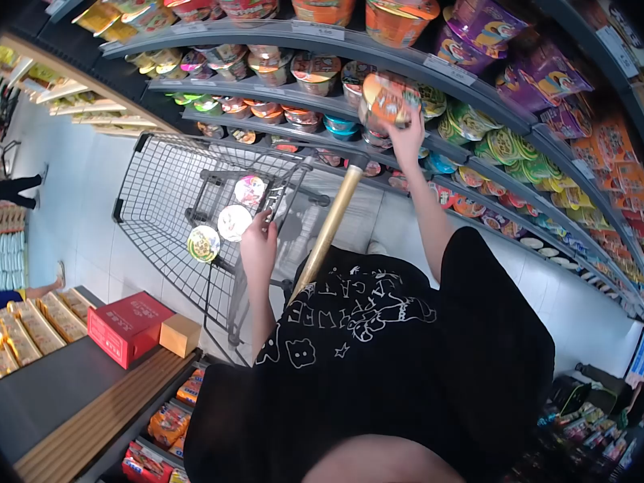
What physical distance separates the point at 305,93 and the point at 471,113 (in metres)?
0.471

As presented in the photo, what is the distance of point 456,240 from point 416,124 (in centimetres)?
26.5

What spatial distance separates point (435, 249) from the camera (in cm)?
42.9

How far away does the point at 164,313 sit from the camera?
1336mm

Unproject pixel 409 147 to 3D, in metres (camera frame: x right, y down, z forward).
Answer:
(0.176, -0.191, 0.454)

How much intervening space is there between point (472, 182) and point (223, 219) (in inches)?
39.29

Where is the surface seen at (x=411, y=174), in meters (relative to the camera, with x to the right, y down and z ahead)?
(0.176, -0.132, 0.451)

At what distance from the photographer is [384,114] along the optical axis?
44.7cm

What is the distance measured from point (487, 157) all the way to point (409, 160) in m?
0.387

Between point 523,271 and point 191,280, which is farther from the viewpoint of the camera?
point 523,271

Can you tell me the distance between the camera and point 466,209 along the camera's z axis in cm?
121.6

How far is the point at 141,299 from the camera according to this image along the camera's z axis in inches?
51.72

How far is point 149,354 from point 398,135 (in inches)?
61.39

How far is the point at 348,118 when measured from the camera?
28.60 inches

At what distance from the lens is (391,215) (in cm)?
139.5

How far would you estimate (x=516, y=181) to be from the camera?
64.4 cm

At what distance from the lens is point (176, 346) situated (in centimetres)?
119.4

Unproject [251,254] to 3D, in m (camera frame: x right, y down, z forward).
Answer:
(-0.115, 0.021, 0.394)

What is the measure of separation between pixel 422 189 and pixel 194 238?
0.803m
